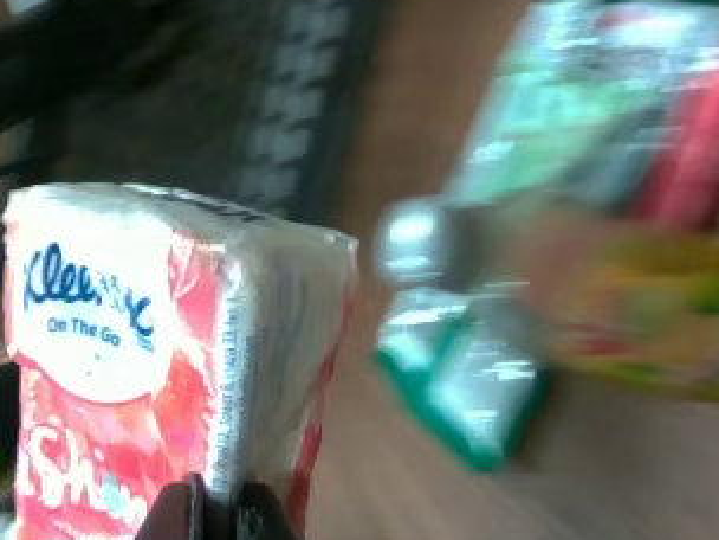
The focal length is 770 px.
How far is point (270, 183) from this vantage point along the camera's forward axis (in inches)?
25.97

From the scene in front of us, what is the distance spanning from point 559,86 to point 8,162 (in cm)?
37.0

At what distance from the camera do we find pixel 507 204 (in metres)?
0.27

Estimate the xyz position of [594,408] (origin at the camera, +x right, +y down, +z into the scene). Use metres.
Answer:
(0.109, 0.065, 0.393)

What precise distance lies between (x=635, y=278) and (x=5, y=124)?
322 mm

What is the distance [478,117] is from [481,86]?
2.3 centimetres

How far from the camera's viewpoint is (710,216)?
1.194 ft

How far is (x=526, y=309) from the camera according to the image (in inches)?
10.54

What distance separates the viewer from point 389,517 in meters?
0.51

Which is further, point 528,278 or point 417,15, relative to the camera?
point 417,15

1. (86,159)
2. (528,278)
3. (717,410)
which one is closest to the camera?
(528,278)

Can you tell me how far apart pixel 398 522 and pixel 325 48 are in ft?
1.28

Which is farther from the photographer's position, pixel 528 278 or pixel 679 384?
pixel 679 384

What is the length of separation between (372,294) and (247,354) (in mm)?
505

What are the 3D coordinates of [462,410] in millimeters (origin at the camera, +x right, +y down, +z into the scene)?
(55, 78, 451)

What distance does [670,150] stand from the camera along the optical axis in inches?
14.76

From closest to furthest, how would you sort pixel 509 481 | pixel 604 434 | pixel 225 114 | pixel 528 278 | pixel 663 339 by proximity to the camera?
pixel 528 278 < pixel 663 339 < pixel 604 434 < pixel 509 481 < pixel 225 114

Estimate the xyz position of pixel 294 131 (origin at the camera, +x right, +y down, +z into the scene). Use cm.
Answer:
(-5.8, -12.0, 66.3)

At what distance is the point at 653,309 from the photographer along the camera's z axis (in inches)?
10.96

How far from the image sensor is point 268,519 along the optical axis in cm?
8.1

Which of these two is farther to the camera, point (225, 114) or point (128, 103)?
point (225, 114)

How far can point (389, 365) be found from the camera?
0.52m
